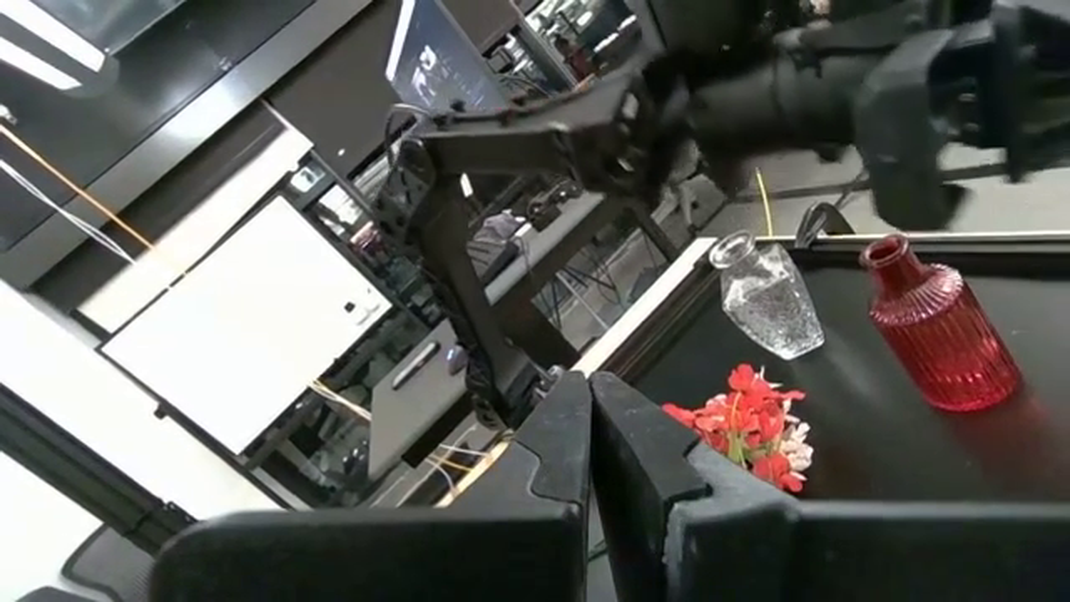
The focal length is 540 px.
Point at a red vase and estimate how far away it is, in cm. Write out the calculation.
Pixel: (933, 335)
Edge pixels: (878, 241), (989, 406)
Span in the image = sqrt((989 - 878)^2 + (406 - 241)^2) = 199 px
True span: about 13.3 cm
Distance from the camera = focal length * true span / span in the image = 540 * 13.3 / 199 = 36.1 cm
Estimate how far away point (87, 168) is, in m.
3.00
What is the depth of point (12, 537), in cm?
272.3
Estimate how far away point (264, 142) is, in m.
3.21
